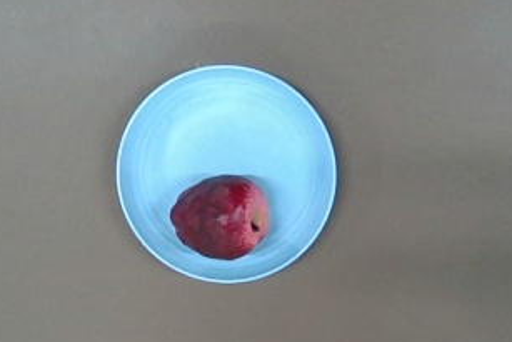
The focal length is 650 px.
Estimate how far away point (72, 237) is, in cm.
62.1
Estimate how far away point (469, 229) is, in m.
0.616
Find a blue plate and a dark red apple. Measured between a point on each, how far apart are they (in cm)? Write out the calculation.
Blue plate: pixel (215, 120), depth ≈ 59.3 cm
Dark red apple: pixel (219, 216), depth ≈ 55.4 cm
Difference across the image ≈ 8.6 cm
Depth difference = 59.3 − 55.4 = 3.9 cm
Total distance = √(difference across the image² + depth difference²) = √(8.6² + 3.9²) = 9.4 cm
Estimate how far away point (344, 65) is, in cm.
58.7
